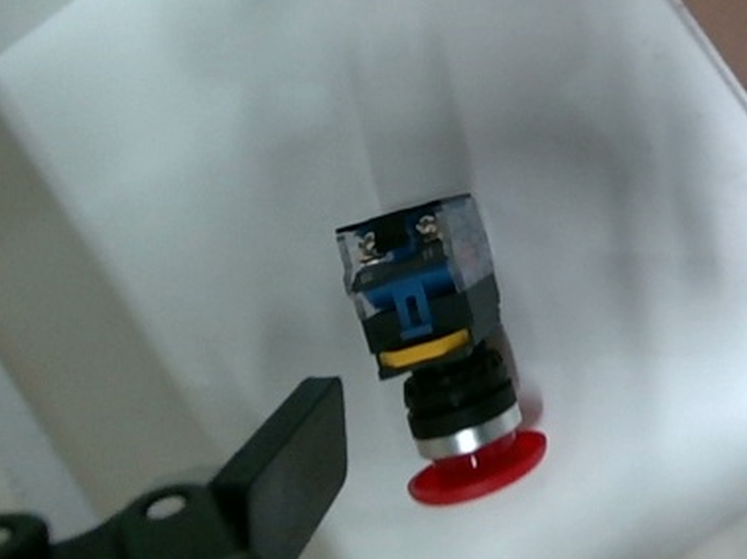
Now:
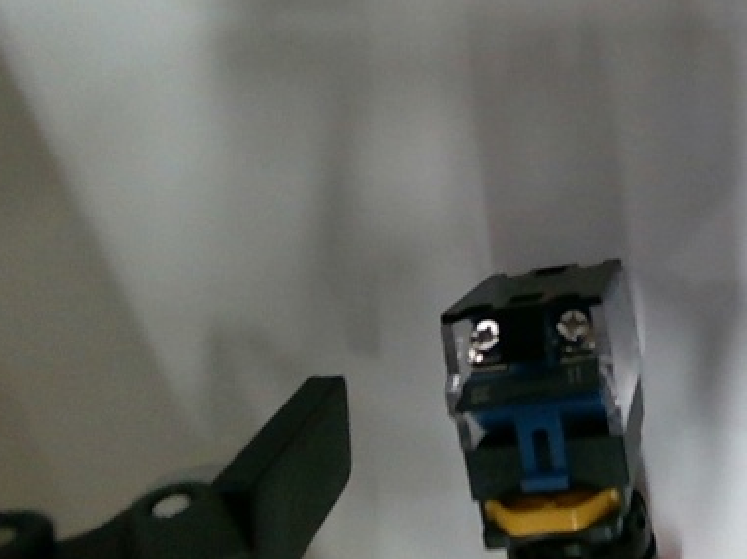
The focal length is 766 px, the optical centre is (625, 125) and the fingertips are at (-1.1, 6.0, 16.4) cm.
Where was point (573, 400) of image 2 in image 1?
[429, 272]
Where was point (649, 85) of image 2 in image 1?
[478, 71]
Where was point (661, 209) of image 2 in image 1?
[495, 157]
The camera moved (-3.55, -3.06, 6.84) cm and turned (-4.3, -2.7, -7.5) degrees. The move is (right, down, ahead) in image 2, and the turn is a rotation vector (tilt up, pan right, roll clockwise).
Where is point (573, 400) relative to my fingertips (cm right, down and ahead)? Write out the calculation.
In image 1: (429, 272)
Lens distortion: small
With the camera's turn undone = (429, 272) rotated by (4.3, 2.7, 7.5) degrees = (455, 188)
Shift in y = 188 - 400 = -212 px
Pixels from centre = 188 - 125 = 63 px
Depth = (focal length × move down - pixels from centre × move ahead) / shift = (766 × (-3.06) - 63 × 6.84) / (-212) = (-2343.96 - 430.92) / (-212) = -2774.88 / (-212) = 13.1 cm
Right of the camera = (x - centre x) × depth / focal length = (573 - 625) × 13.1 / 766 = -0.9 cm
Down from the camera = (y - centre y) × depth / focal length = (400 - 125) × 13.1 / 766 = 4.7 cm
From the fingertips = (right, down, depth) - fingertips = (-0.9, 4.7, 13.1) - (-1.1, 6.0, 16.4) = (0.2, -1.3, -3.3) cm
Would the fingertips close on that exact spot? maybe
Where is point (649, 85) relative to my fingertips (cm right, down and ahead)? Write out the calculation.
In image 1: (478, 71)
Lens distortion: small
With the camera's turn undone = (478, 71) rotated by (4.3, 2.7, 7.5) degrees = (526, -3)
Shift in x = 526 - 649 = -123 px
Pixels from centre = 526 - 625 = -99 px
Depth = (focal length × move right - pixels from centre × move ahead) / shift = (766 × (-3.55) - (-99) × 6.84) / (-123) = (-2719.3 - (-677.16)) / (-123) = -2042.14 / (-123) = 16.6 cm
Right of the camera = (x - centre x) × depth / focal length = (649 - 625) × 16.6 / 766 = 0.5 cm
Down from the camera = (y - centre y) × depth / focal length = (85 - 125) × 16.6 / 766 = -0.9 cm
From the fingertips = (right, down, depth) - fingertips = (0.5, -0.9, 16.6) - (-1.1, 6.0, 16.4) = (1.6, -6.9, 0.2) cm
Would the fingertips close on that exact spot? no
